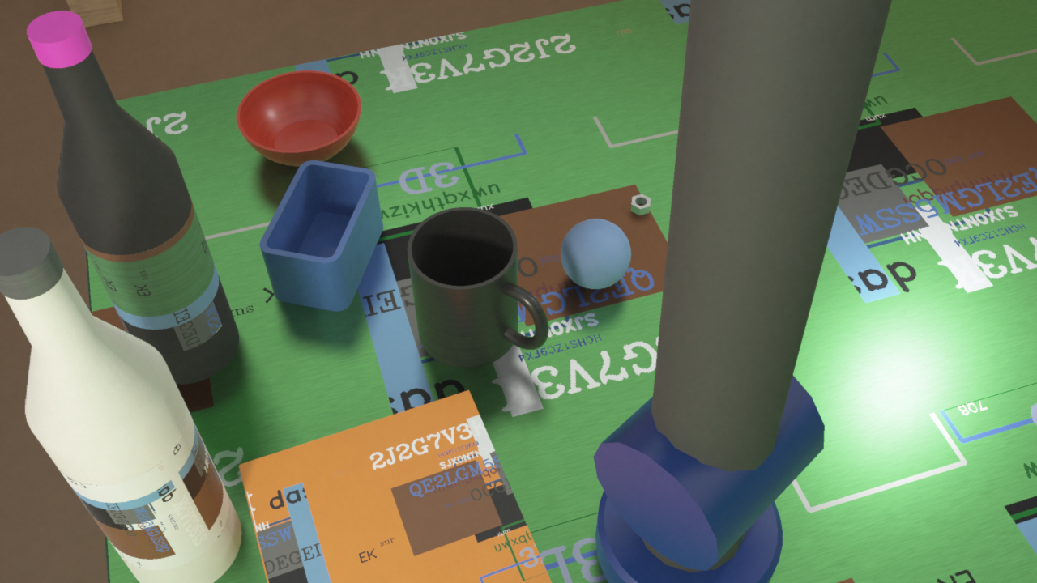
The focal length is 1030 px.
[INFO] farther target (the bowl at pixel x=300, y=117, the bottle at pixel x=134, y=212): bowl
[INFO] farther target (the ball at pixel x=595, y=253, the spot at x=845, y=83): ball at pixel x=595, y=253
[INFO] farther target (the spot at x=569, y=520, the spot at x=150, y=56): spot at x=150, y=56
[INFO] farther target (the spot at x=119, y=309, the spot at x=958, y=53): spot at x=958, y=53
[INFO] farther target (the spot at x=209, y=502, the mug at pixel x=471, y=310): mug at pixel x=471, y=310
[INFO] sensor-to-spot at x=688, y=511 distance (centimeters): 55
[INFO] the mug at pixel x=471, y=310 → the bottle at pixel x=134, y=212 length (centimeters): 24
